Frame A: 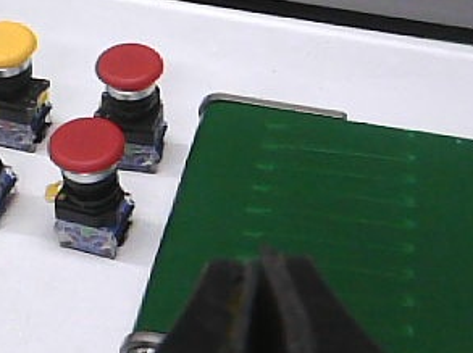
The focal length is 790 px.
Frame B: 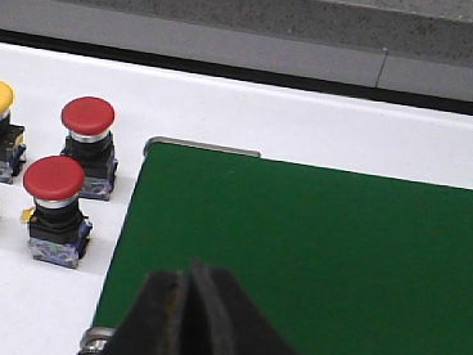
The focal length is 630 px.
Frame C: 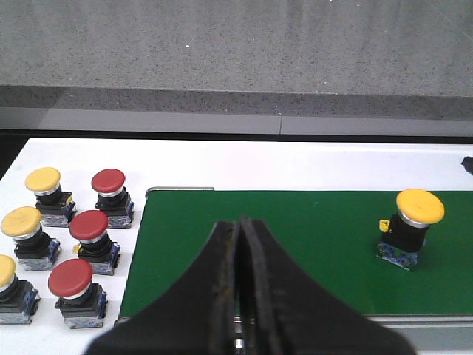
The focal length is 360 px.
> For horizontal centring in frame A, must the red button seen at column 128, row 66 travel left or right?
Right
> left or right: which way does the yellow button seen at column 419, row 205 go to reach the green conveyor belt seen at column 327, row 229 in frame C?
Left
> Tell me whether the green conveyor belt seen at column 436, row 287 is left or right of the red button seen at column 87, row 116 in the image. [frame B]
Right
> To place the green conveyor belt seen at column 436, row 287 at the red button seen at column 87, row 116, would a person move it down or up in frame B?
Up
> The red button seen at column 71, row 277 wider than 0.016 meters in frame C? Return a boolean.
True
